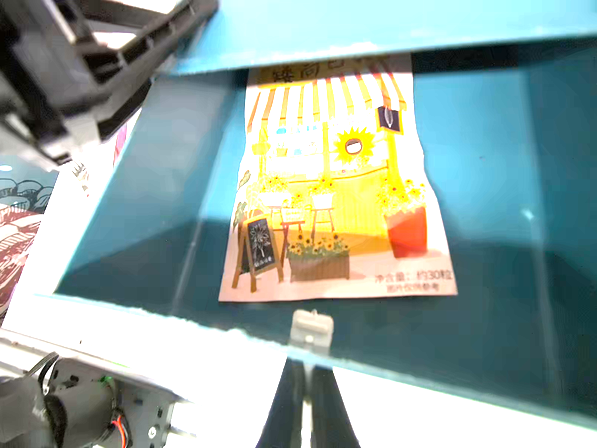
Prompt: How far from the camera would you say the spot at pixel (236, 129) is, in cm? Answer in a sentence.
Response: In this image, the depth of the spot at pixel (236, 129) is roughly 16.4 cm.

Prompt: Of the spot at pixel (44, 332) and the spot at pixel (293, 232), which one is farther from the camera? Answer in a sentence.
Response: Of the spot at pixel (293, 232) and the spot at pixel (44, 332), the one with the larger depth is the spot at pixel (44, 332).

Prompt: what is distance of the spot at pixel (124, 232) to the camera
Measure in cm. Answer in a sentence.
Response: The distance from the camera to the spot at pixel (124, 232) is 10.9 cm.

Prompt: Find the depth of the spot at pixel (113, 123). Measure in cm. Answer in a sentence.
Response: The spot at pixel (113, 123) sits 11.6 cm from the camera.

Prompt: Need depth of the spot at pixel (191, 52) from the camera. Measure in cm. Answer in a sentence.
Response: The picture puts the spot at pixel (191, 52) at a depth of 11.5 cm.

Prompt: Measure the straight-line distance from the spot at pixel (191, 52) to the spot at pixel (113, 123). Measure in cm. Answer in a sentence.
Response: The real-world distance between the spot at pixel (191, 52) and the spot at pixel (113, 123) is approximately 4.6 cm.

